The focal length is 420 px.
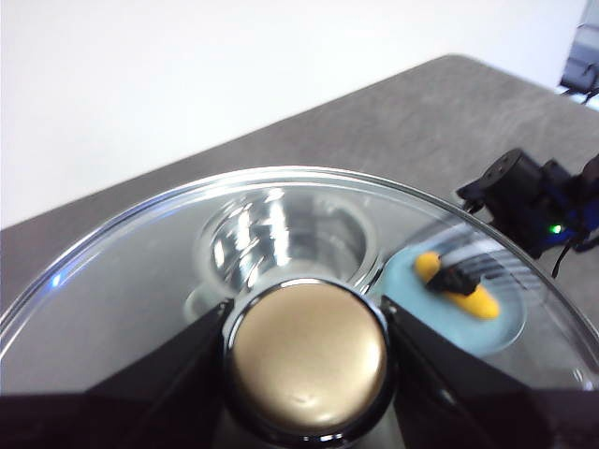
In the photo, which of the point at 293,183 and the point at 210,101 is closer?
the point at 293,183

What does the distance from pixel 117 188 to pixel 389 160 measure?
554mm

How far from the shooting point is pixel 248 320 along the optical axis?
105 mm

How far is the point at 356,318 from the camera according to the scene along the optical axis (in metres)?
0.103

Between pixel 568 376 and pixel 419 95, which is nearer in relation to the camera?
pixel 568 376

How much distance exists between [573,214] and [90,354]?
0.456 m

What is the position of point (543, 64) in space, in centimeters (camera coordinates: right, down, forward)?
(83.7, -57.1, 151.0)

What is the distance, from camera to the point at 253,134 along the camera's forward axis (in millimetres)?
968

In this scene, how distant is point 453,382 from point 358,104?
3.289 ft

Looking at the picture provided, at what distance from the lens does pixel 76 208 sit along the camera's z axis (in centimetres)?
82.8

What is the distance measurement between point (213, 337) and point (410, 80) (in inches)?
43.21

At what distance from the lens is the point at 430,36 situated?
44.15 inches

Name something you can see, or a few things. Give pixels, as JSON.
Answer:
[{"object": "lid", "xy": [141, 282]}]

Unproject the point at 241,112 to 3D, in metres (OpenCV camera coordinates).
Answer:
(-0.144, -0.251, 0.947)

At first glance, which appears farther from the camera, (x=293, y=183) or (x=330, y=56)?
(x=330, y=56)

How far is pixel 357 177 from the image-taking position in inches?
9.40

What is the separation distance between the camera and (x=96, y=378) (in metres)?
0.209

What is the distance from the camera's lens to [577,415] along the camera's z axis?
0.053m
